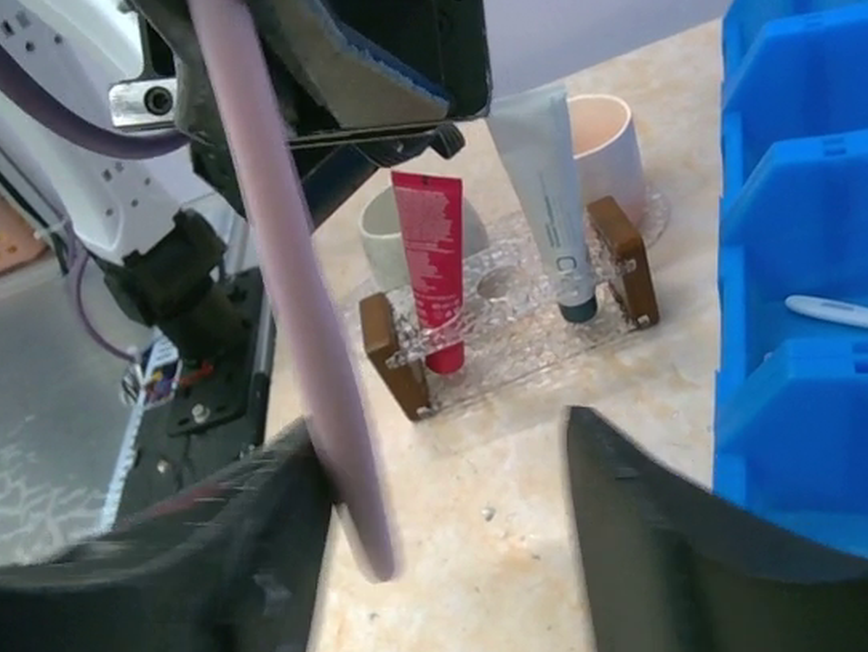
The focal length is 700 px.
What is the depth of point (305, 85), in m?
0.122
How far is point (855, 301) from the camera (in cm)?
43.9
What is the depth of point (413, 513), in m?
0.442
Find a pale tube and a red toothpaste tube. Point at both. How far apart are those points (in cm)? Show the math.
Pale tube: pixel (527, 119), depth ≈ 38.9 cm
Red toothpaste tube: pixel (429, 196), depth ≈ 41.2 cm
Difference in the image plane ≈ 6.8 cm
Depth difference = 41.2 - 38.9 = 2.3 cm
Distance = √(difference in the image plane² + depth difference²) = √(6.8² + 2.3²) = 7.2 cm
